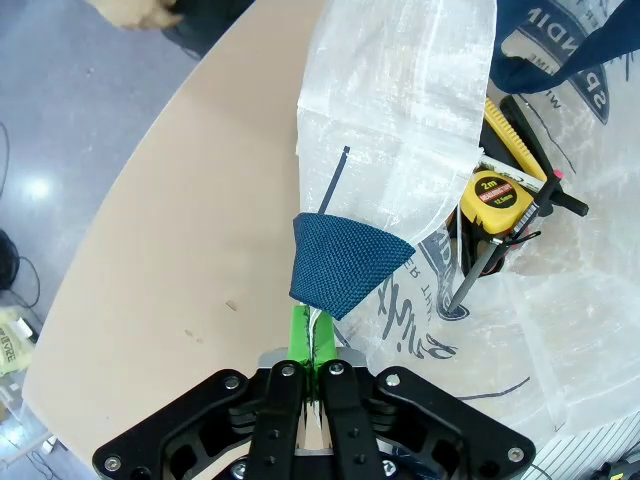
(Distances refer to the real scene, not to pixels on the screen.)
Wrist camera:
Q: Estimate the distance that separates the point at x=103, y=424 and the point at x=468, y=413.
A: About 48.3 cm
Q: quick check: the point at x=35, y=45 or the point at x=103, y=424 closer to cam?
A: The point at x=103, y=424
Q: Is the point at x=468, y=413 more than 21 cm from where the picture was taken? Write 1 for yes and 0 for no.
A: 0
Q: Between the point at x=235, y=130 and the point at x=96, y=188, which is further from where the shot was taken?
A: The point at x=96, y=188
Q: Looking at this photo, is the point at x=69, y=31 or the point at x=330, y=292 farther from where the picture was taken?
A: The point at x=69, y=31
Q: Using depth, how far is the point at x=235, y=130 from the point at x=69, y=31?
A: About 173.8 cm
